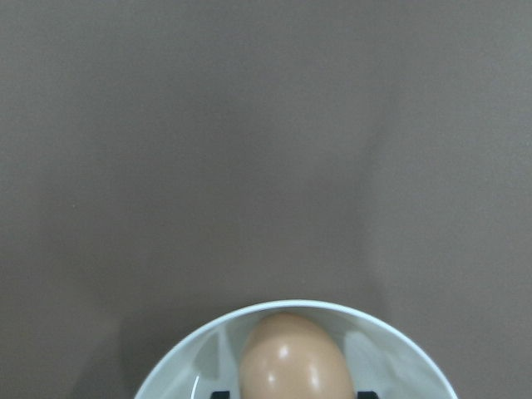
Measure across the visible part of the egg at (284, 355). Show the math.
Actual size ≈ 3.8 cm
Edge pixels: (242, 355), (342, 355)
Size in the image = 342 - 242 = 100 px
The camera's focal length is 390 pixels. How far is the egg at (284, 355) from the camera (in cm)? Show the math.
Depth = focal length · actual size / size in the image = 390 · 3.8 / 100 = 14.8 cm
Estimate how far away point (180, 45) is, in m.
0.173
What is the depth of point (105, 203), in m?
0.171
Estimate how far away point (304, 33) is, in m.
0.174
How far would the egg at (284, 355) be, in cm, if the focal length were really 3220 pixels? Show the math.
Depth = focal length · actual size / size in the image = 3220 · 3.8 / 100 = 122.4 cm
